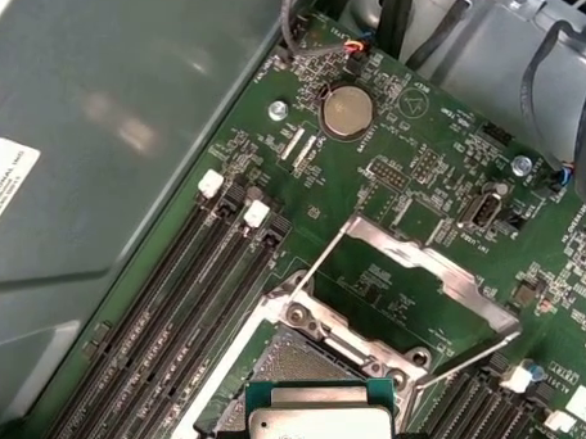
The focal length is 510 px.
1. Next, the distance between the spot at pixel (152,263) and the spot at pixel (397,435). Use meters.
0.115 m
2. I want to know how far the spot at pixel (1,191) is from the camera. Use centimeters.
10.0 cm
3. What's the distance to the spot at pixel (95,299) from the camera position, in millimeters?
200 mm
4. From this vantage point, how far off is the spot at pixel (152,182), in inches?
7.2 in
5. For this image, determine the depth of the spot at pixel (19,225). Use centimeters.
11.5 cm
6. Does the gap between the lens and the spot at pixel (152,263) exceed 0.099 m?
yep
